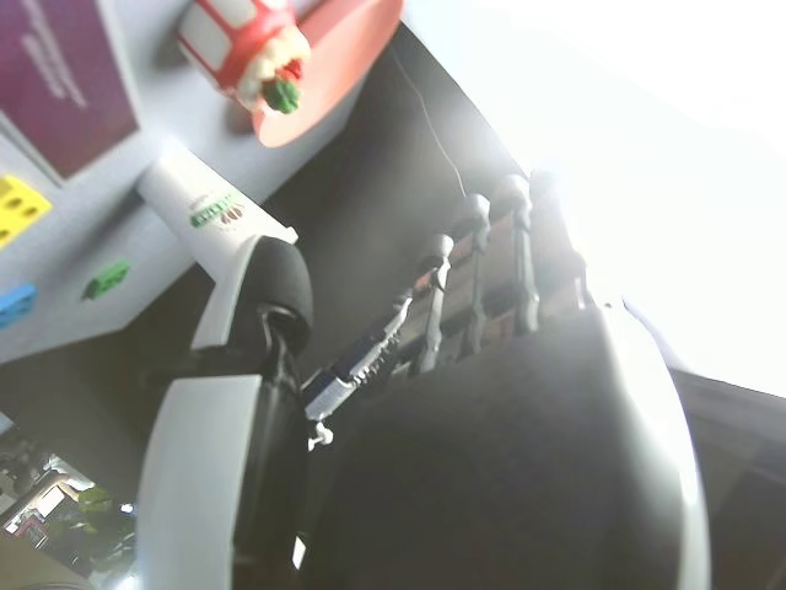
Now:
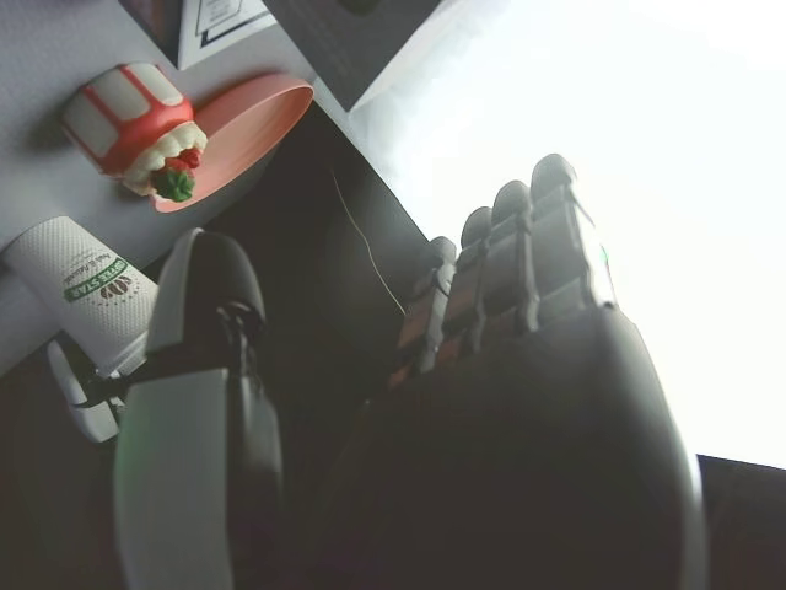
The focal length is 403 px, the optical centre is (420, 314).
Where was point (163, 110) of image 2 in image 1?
[269, 13]
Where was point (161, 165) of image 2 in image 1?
[270, 74]
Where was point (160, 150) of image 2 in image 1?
[268, 56]
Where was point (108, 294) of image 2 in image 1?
[227, 219]
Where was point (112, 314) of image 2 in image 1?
[230, 238]
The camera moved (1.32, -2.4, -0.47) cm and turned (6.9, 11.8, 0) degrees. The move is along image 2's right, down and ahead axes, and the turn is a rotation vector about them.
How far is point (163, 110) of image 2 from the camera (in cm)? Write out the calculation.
In image 1: (269, 13)
Lens distortion: small
With the camera's turn undone = (269, 13) rotated by (-6.9, -11.8, 0) degrees = (183, 57)
Parallax in y = 57 - 110 = -53 px
Pixels from centre = 57 - 314 = -257 px
Depth = (focal length · move down - pixels from centre · move ahead) / parallax = (403 · (-2.4) - (-257) · (-0.47)) / (-53) = (-967.2 - 120.79) / (-53) = -1087.99 / (-53) = 20.5 cm
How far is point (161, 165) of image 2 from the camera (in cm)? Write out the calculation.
In image 1: (270, 74)
Lens distortion: small
With the camera's turn undone = (270, 74) rotated by (-6.9, -11.8, 0) degrees = (180, 115)
Parallax in y = 115 - 165 = -50 px
Pixels from centre = 115 - 314 = -199 px
Depth = (focal length · move down - pixels from centre · move ahead) / parallax = (403 · (-2.4) - (-199) · (-0.47)) / (-50) = (-967.2 - 93.53) / (-50) = -1060.73 / (-50) = 21.2 cm
